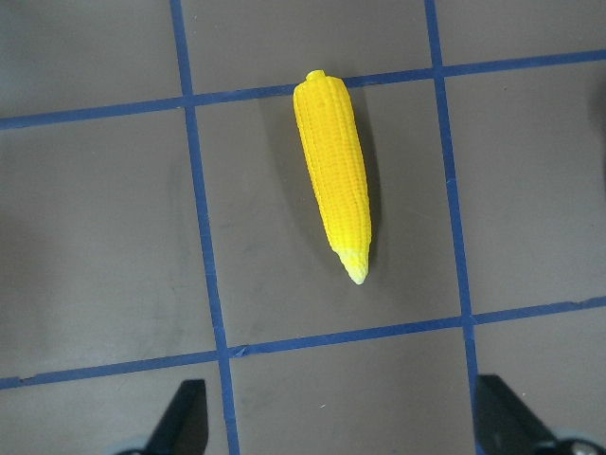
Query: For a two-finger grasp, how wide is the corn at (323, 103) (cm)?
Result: 4.5 centimeters
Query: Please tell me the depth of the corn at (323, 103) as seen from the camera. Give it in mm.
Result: 358 millimeters
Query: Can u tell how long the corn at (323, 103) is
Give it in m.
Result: 0.184 meters
